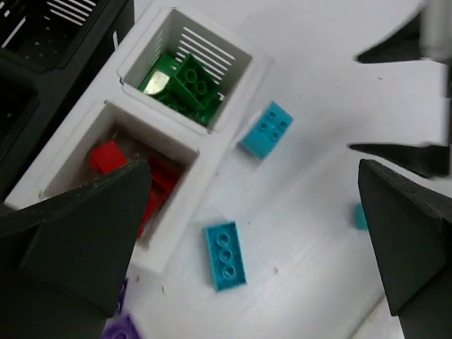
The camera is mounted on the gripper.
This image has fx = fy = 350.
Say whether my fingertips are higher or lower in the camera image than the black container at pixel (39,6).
lower
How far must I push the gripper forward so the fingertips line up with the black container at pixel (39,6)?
approximately 20.8 cm
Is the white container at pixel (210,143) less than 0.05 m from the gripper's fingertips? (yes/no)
no
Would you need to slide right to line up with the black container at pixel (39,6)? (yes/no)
no
